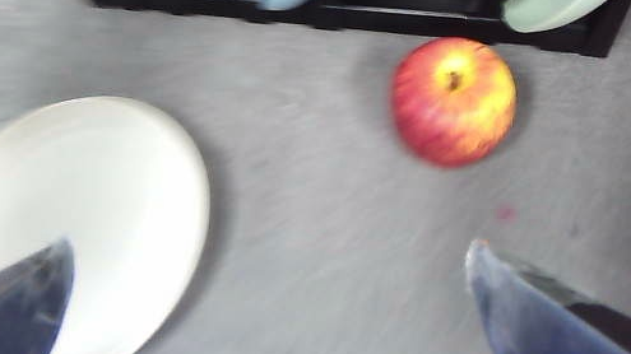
Input: Of right or left, which half of the picture contains the plate located at x=100, y=172?
Output: Left
Input: If the frame stays fixed, which way must the picture move to put the plate located at x=100, y=172 in the centre, right or left?
Output: Right
